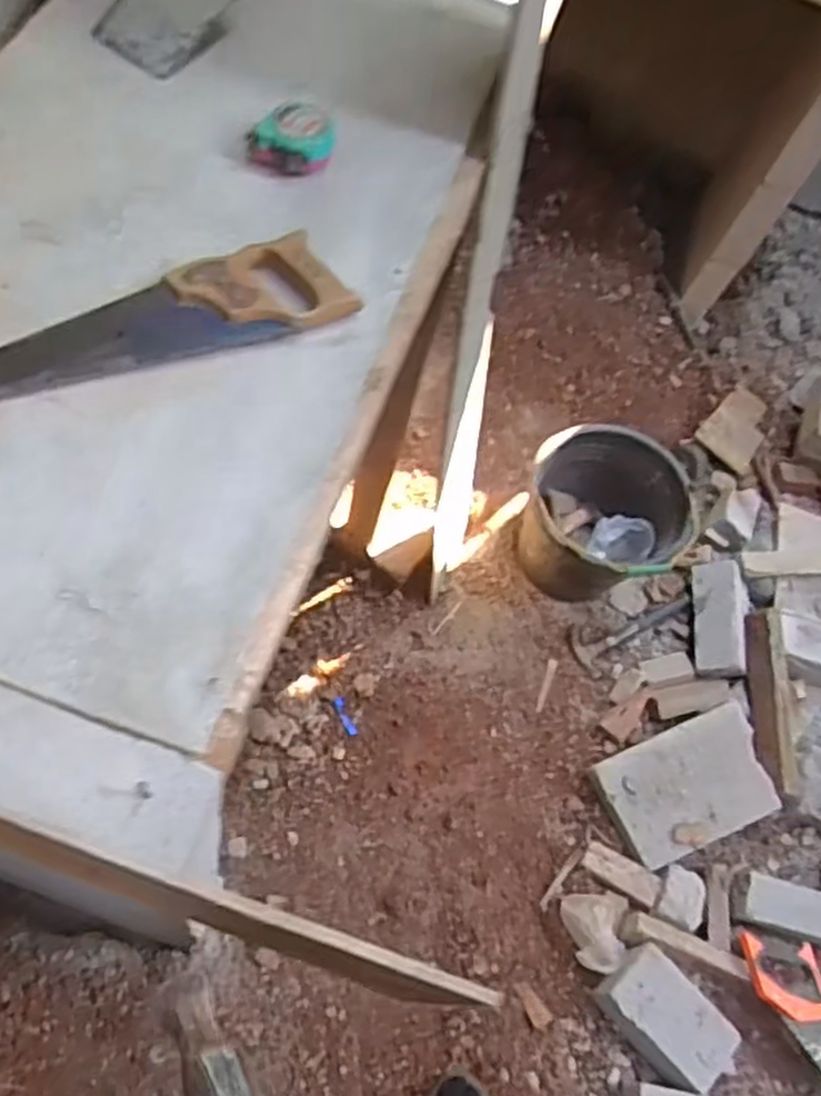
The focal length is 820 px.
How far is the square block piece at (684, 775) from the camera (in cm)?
146.5
